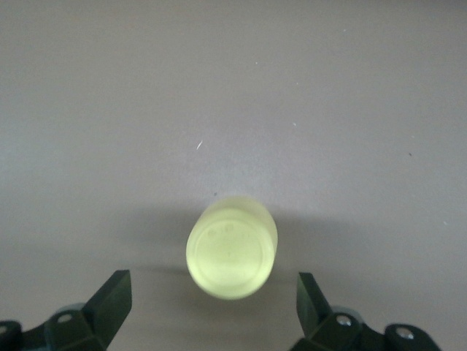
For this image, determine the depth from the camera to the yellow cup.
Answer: 17.2 cm
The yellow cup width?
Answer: 5.6 cm
